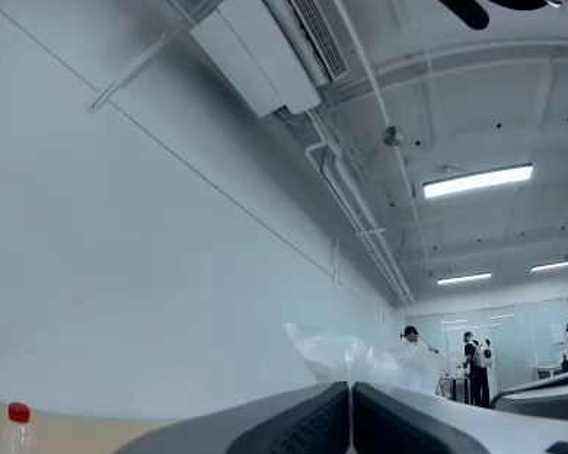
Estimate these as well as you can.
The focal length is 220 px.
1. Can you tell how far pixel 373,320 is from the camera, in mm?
around 3315 mm
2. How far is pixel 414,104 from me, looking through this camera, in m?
around 2.068 m
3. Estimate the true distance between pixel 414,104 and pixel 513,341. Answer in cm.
around 514.1 cm
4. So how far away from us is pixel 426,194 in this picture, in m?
around 2.003 m
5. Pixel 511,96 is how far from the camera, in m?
around 1.499 m
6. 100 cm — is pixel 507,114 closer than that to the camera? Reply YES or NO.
NO
